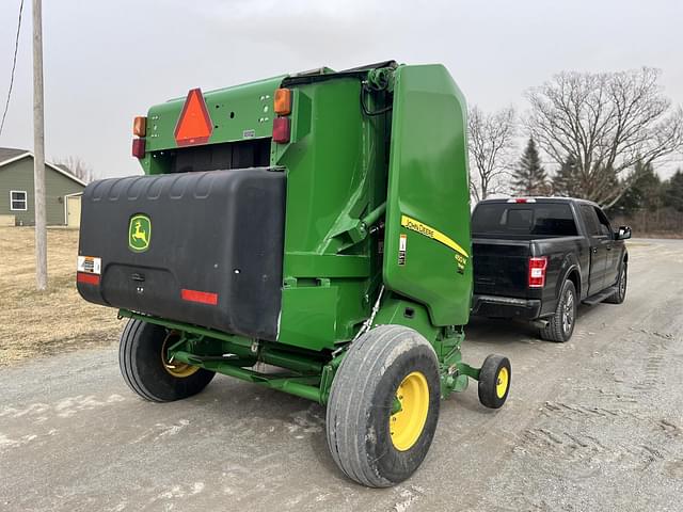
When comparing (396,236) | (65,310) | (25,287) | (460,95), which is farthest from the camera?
(25,287)

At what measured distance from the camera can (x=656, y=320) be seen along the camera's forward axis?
27.0ft

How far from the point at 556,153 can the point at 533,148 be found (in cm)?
1749

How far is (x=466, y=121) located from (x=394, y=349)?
1.91 m

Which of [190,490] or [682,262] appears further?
[682,262]

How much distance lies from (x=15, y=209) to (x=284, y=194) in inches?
1236

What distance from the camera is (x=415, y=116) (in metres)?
3.37

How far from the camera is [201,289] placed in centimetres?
279

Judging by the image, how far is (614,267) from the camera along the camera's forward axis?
30.5 ft

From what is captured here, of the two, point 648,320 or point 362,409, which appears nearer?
point 362,409

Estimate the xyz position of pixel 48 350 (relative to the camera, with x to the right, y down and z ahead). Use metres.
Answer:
(-3.20, 1.03, 5.86)

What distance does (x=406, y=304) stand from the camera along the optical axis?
3.63 metres

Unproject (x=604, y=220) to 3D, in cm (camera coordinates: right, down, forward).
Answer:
(441, -60, 900)

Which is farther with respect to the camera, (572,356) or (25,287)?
(25,287)

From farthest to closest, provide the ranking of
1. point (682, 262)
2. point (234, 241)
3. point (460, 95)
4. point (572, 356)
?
point (682, 262) → point (572, 356) → point (460, 95) → point (234, 241)

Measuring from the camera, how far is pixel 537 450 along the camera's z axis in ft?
11.7

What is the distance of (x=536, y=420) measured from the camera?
13.5 feet

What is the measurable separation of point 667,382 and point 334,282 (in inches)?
150

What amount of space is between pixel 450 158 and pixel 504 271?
3.05m

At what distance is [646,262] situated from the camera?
18672 mm

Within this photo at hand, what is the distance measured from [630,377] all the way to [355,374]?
12.3 ft

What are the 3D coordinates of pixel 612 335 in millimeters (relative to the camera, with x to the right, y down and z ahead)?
(3622, 1065, 7195)

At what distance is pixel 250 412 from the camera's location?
164 inches
